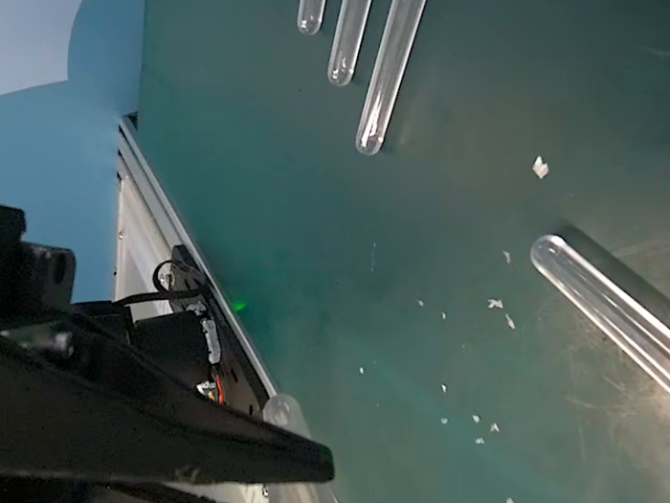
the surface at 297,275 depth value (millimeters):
430
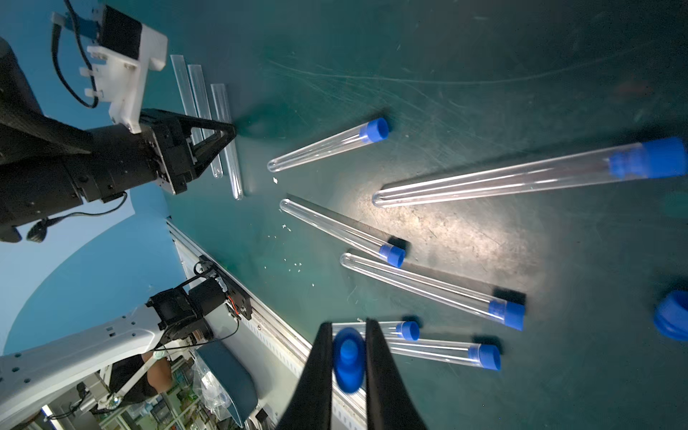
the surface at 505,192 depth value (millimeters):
152
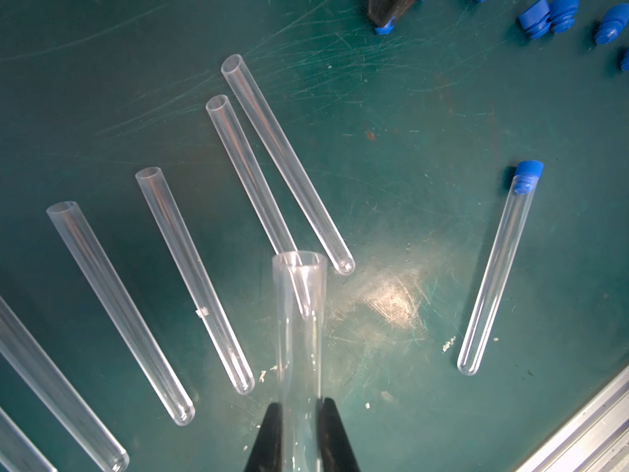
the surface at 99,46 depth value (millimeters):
156
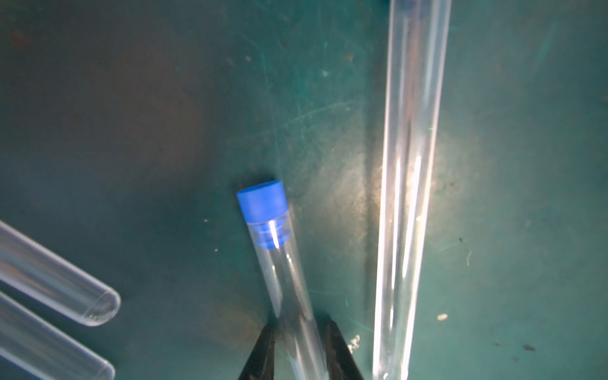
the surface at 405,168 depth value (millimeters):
75
